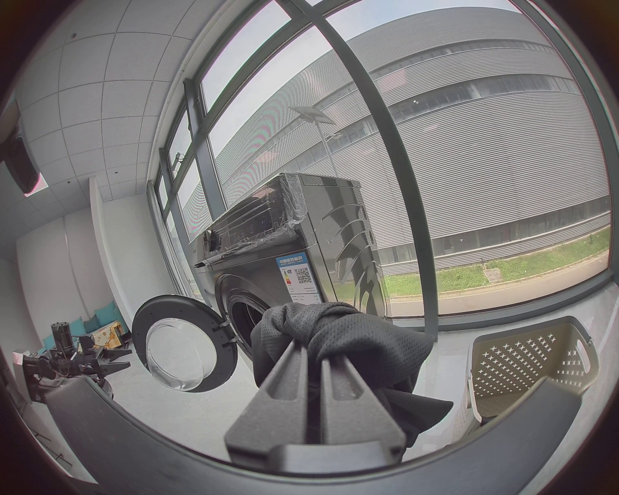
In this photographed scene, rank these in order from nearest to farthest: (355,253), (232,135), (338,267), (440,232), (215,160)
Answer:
(338,267), (355,253), (440,232), (232,135), (215,160)

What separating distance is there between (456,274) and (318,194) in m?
0.825

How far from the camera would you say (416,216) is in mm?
579

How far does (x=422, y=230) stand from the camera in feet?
1.906

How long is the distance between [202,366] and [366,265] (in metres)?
0.714

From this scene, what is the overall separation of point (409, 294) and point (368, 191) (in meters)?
0.583

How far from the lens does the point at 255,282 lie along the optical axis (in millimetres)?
357

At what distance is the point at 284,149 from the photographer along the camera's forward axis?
0.968m

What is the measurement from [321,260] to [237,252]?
19.2 centimetres

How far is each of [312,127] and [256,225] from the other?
32.99 inches

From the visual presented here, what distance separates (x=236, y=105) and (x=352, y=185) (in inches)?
55.09

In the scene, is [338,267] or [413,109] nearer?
[338,267]

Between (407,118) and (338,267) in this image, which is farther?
(407,118)

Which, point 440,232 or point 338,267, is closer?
point 338,267

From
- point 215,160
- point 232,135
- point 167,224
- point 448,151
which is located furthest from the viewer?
point 167,224

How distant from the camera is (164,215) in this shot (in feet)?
9.412

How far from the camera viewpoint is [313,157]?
87.9cm

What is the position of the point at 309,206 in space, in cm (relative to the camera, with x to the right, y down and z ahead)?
(-0.1, -6.9, 27.7)

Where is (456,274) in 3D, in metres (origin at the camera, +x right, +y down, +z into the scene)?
(0.724, 0.136, 0.660)

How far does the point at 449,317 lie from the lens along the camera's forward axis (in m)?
0.699

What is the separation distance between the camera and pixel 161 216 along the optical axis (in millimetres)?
2943

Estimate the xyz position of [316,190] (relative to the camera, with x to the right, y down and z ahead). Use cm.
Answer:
(1.1, -10.7, 30.5)

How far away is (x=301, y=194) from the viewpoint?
0.263 metres
